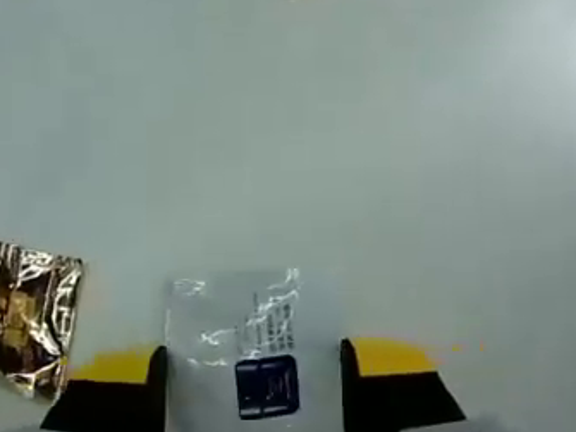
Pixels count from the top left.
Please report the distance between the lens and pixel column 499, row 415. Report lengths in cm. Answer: 11.8 cm
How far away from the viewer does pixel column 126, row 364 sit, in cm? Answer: 9.0 cm
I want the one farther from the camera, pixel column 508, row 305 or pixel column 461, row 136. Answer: pixel column 461, row 136
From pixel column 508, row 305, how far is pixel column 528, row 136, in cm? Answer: 10.0 cm
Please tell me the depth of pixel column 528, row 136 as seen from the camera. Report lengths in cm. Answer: 17.3 cm
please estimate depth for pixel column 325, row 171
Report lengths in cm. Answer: 15.5 cm
